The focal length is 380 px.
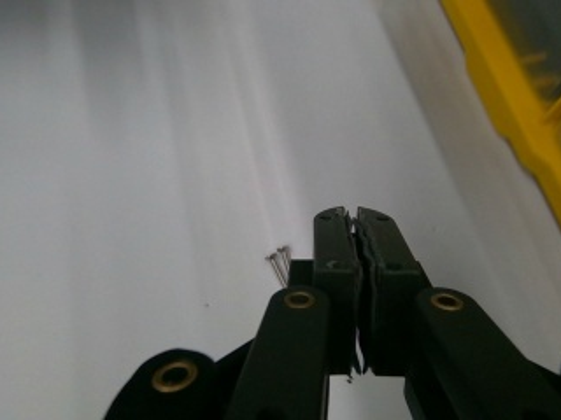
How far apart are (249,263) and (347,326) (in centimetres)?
13.7

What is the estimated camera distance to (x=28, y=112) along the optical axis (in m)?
0.268

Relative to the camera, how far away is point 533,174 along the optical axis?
0.202m

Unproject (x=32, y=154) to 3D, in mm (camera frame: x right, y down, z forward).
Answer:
(-157, -35, 255)

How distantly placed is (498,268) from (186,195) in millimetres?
177

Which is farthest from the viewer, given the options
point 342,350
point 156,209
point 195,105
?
point 195,105

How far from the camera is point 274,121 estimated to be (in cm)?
24.0

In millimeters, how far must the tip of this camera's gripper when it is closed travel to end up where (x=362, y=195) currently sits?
108

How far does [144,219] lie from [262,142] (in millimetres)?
83

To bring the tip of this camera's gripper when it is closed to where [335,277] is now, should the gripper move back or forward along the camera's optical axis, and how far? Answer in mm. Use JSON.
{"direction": "back", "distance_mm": 36}

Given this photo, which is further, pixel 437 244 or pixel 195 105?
pixel 195 105

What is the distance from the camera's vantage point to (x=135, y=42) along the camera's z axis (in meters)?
0.280

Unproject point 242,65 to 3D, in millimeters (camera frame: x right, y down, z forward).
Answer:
(-25, -97, 259)

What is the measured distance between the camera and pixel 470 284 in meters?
0.188

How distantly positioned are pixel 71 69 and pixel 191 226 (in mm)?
155

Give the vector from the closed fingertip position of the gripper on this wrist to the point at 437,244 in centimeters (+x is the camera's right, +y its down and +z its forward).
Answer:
(6.6, 1.2, 8.6)

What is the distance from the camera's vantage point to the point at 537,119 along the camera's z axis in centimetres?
18.6

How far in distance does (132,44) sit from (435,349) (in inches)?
11.47

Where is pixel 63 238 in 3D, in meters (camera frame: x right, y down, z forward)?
(-0.125, 0.017, 0.231)

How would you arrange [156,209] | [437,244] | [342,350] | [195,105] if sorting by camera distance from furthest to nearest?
1. [195,105]
2. [156,209]
3. [437,244]
4. [342,350]

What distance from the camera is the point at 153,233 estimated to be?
0.224 metres

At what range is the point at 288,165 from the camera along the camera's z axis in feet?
0.746

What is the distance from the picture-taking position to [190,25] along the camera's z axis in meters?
0.279

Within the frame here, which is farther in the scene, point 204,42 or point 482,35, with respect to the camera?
point 204,42

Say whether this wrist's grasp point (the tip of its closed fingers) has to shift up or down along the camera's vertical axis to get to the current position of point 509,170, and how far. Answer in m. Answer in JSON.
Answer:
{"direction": "up", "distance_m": 0.029}

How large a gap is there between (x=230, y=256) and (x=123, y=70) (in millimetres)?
157

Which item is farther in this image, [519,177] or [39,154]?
[39,154]
